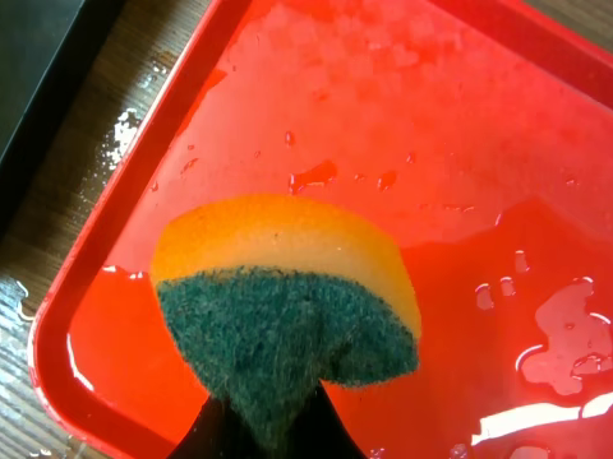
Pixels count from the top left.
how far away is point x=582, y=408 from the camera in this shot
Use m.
0.24 m.
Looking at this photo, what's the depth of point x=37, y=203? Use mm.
208 mm.
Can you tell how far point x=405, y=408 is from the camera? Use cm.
23 cm.
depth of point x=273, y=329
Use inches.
3 in.
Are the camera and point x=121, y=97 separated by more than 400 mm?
No.
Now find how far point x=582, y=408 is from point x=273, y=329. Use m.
0.24 m.
